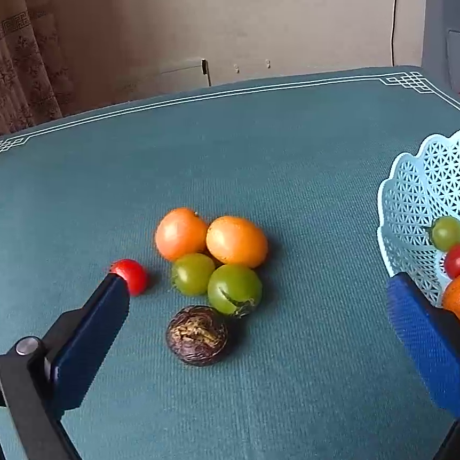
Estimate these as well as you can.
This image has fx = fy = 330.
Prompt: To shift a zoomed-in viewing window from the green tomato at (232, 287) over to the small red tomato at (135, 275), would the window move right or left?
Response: left

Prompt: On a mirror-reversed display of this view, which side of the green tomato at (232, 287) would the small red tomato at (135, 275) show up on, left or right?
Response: right

